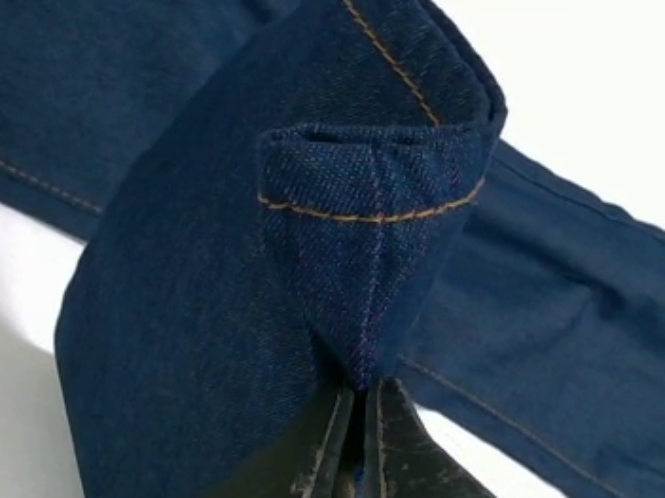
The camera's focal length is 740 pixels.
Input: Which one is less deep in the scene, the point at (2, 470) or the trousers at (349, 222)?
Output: The trousers at (349, 222)
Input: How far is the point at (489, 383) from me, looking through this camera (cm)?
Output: 39.9 cm
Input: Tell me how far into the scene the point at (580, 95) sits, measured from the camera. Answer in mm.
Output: 454 mm
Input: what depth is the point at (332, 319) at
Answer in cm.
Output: 13.0 cm
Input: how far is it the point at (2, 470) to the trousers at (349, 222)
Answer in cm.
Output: 24.4 cm
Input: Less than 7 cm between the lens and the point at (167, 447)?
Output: No
